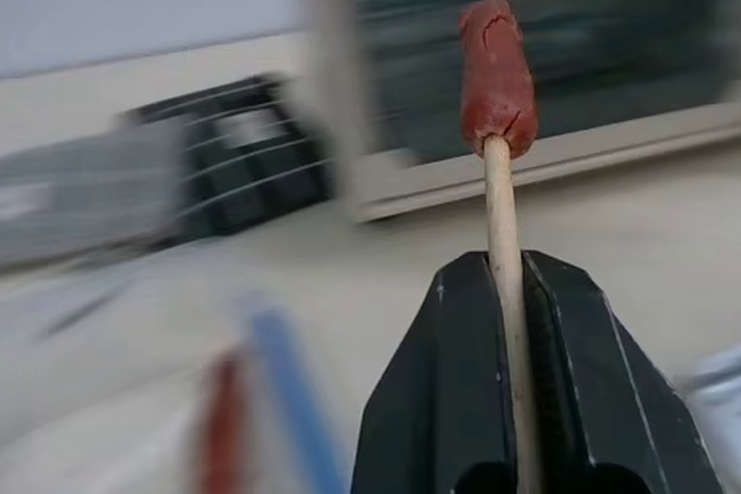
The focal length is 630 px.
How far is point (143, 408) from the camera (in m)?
0.287
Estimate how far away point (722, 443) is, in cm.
24.5
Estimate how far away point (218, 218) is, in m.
0.396
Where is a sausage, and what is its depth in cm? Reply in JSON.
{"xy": [499, 105], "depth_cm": 12.8}
